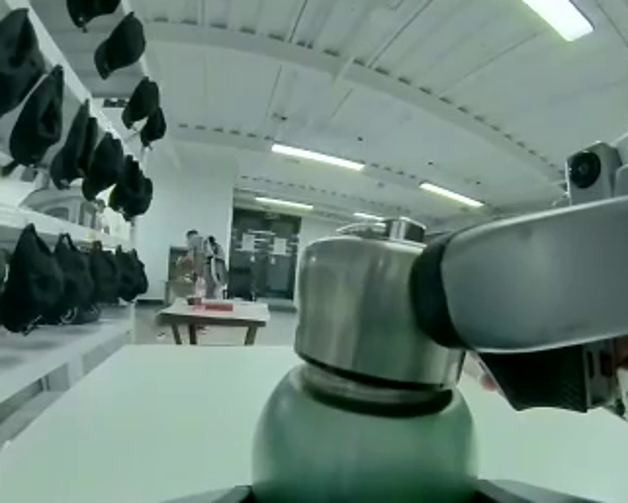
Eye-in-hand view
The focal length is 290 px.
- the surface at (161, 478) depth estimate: 0.15 meters
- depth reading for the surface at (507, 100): 2.52 meters
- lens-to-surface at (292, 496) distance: 0.07 meters
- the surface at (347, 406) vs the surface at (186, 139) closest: the surface at (347, 406)
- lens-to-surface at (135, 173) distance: 1.37 meters
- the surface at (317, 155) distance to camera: 3.98 meters
